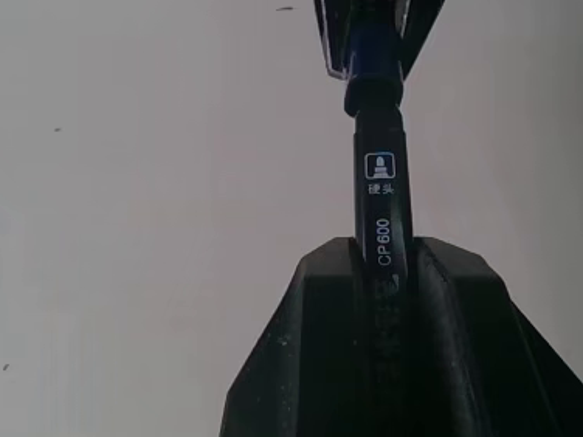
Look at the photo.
Is the point at (496, 209) farther from the camera than the point at (51, 168), or is it the other way around? Answer: The point at (51, 168).
What's the depth of the marker seen at (382, 185) in this frame? A rough figure will do. Answer: ~4 in.
As seen in the photo, which lies farther from the camera: the point at (59, 118) or the point at (278, 349)? Answer: The point at (59, 118).
